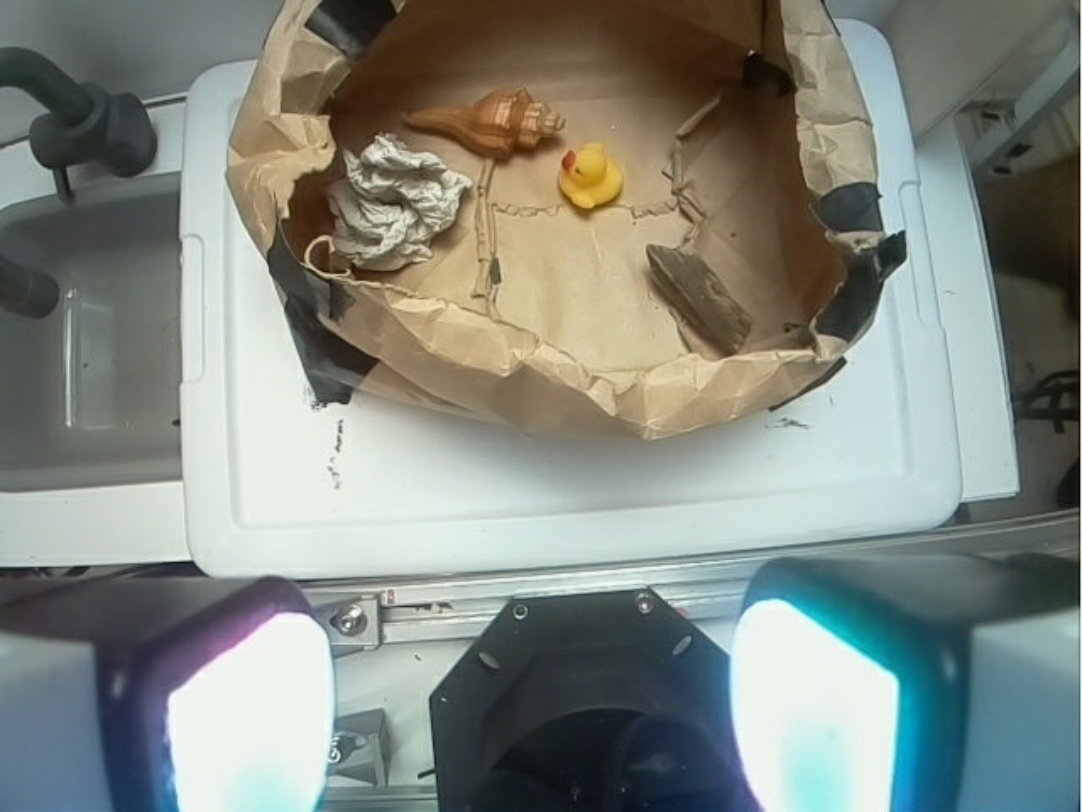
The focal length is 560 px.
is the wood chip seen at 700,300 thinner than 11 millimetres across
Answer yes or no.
No
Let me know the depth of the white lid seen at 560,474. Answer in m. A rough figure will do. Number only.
0.30
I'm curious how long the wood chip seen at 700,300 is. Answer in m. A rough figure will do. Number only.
0.07
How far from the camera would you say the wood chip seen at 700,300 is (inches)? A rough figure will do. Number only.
11
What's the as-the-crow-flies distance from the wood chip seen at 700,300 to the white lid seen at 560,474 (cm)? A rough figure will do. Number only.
11
